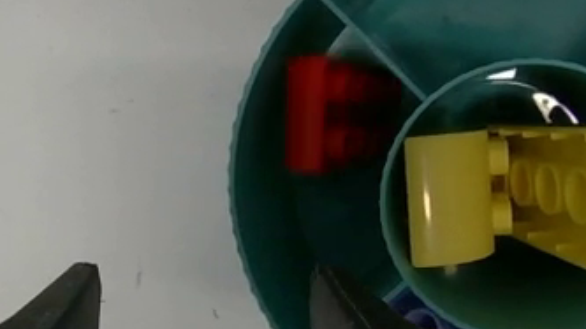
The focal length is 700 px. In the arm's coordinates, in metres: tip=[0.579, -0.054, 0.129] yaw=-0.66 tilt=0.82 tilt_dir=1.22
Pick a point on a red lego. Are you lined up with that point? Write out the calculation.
Red lego: at (342, 102)
Where the gripper would land if lowered straight down: (268, 235)
Error right in the picture ≈ 0.019 m
Error up in the picture ≈ 0.039 m
Picture right, in the arm's axes = (cos(yaw), sin(yaw)) = (cos(-0.66), sin(-0.66)) = (0.790, -0.613)
Picture up, in the arm's axes = (-sin(yaw), cos(yaw)) = (0.613, 0.790)
Move = error right × picture right + error up × picture up = 0.019 × (0.790, -0.613) + 0.039 × (0.613, 0.790) = (0.039, 0.019) m
New position = tip + move = (0.579, -0.054) + (0.039, 0.019) = (0.618, -0.035) m
Distance to move = √(0.039² + 0.019²) = 0.043 m
Lined up (within 0.02 m)? 0.043 ≥ 0.02, so no
